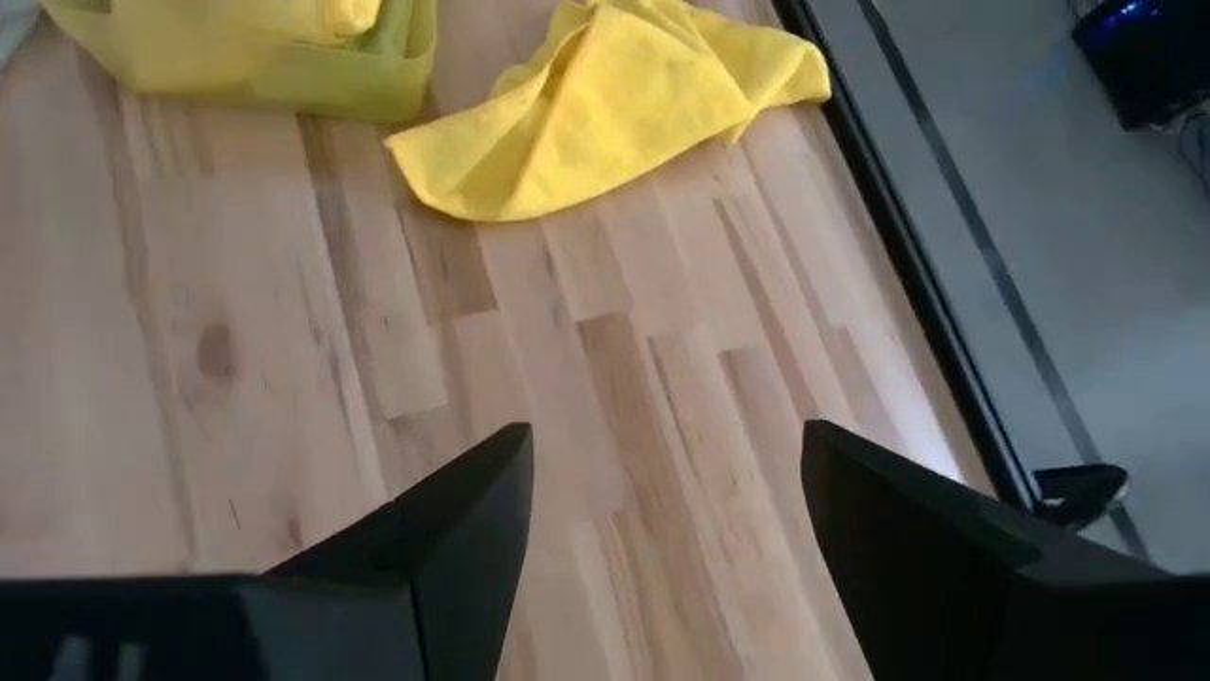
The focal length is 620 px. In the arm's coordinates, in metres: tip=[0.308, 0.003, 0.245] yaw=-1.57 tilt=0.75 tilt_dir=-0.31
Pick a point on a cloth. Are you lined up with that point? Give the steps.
Cloth: at (653, 76)
Going straight down, the gripper lands at: (502, 529)
Offset right in the picture ~ 0.079 m
Offset up in the picture ~ 0.299 m
Picture right, in the arm's axes = (cos(yaw), sin(yaw)) = (cos(-1.57), sin(-1.57)) = (0.001, -1.000)
Picture up, in the arm's axes = (-sin(yaw), cos(yaw)) = (1.000, 0.001)
Move = offset right * picture right + offset up * picture up = 0.079 * (0.001, -1.000) + 0.299 * (1.000, 0.001) = (0.299, -0.079) m
New position = tip + move = (0.308, 0.003) + (0.299, -0.079) = (0.607, -0.076) m
Distance to move = sqrt(0.299**2 + (-0.079)**2) = 0.309 m
Lined up (within 0.02 m)? 0.309 >= 0.02, so no
